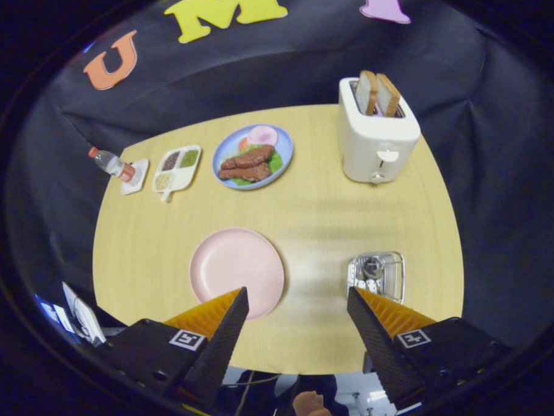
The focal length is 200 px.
Operator: Report the depth value at the surface at (430, 177).
a) 804 mm
b) 170 mm
c) 370 mm
d) 1749 mm
Robot: c)
Operator: how far between the white toaster at (378, 137) and the table at (297, 345)
a) 228 mm
b) 897 mm
c) 115 mm
d) 452 mm
Robot: d)
Operator: camera-to-surface at (462, 206) minus camera-to-table at (297, 345)?
a) 77 mm
b) 40 mm
c) 290 mm
d) 150 mm
Robot: c)
Operator: I want the one farther from the camera, the white toaster at (378, 137) or the pink plate at (236, 272).
a) the white toaster
b) the pink plate
Robot: b)
